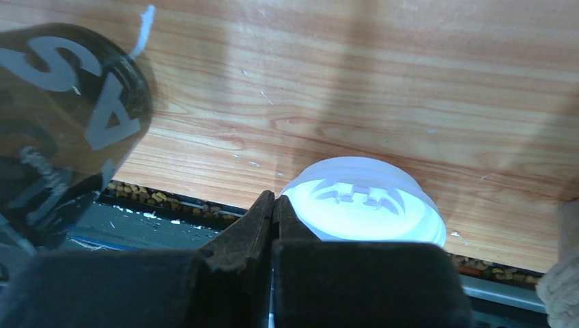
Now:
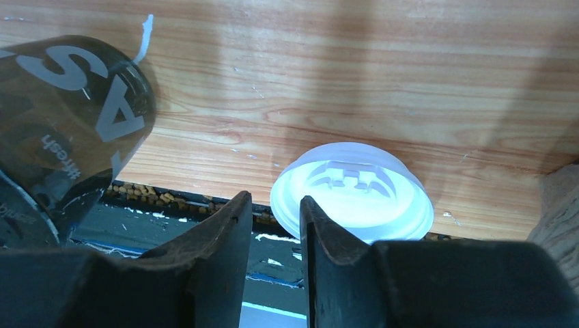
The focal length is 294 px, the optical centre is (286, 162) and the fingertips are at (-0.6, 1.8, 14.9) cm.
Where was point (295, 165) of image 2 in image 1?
[301, 176]
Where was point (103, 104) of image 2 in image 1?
[95, 105]
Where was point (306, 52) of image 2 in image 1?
[323, 59]
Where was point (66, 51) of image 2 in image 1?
[53, 44]
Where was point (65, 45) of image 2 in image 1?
[51, 36]
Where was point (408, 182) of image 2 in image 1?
[420, 201]
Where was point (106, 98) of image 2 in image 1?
[98, 99]
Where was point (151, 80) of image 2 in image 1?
[149, 78]
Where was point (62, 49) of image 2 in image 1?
[48, 41]
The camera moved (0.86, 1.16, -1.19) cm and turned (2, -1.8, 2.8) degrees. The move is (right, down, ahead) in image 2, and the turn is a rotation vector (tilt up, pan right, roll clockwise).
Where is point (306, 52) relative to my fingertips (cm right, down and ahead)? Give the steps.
Same point in image 1: (323, 59)
Lens distortion: small
Without the rotation = (323, 59) rotated by (-2, 1.8, -2.8) degrees = (327, 68)
Parallax in x = 327 - 306 = 21 px
Pixels from centre = 327 - 286 = 41 px
Depth = (focal length * move right - pixels from centre * move ahead) / parallax = (294 * 0.86 - 41 * (-1.19)) / 21 = (252.84 - (-48.79)) / 21 = 301.63 / 21 = 14.4 cm
Right of the camera = (x - centre x) * depth / focal length = (306 - 286) * 14.4 / 294 = 1.0 cm
Down from the camera = (y - centre y) * depth / focal length = (52 - 162) * 14.4 / 294 = -5.4 cm
From the fingertips = (right, down, depth) - fingertips = (1.0, -5.4, 14.4) - (-0.6, 1.8, 14.9) = (1.6, -7.2, -0.5) cm
If I closed now, would that point be between the fingertips? no
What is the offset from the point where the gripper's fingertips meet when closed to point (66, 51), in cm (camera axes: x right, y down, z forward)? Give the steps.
Same point in image 1: (53, 44)
Lens distortion: small
Without the rotation = (53, 44) rotated by (-2, 1.8, -2.8) degrees = (65, 69)
Parallax in y = 69 - 51 = 18 px
Pixels from centre = 69 - 162 = -93 px
Depth = (focal length * move down - pixels from centre * move ahead) / parallax = (294 * 1.16 - (-93) * (-1.19)) / 18 = (341.04 - 110.67) / 18 = 230.37 / 18 = 12.8 cm
Right of the camera = (x - centre x) * depth / focal length = (66 - 286) * 12.8 / 294 = -9.6 cm
Down from the camera = (y - centre y) * depth / focal length = (51 - 162) * 12.8 / 294 = -4.8 cm
From the fingertips = (right, down, depth) - fingertips = (-9.6, -4.8, 12.8) - (-0.6, 1.8, 14.9) = (-9.0, -6.6, -2.1) cm
If I closed now, would that point be between the fingertips? no
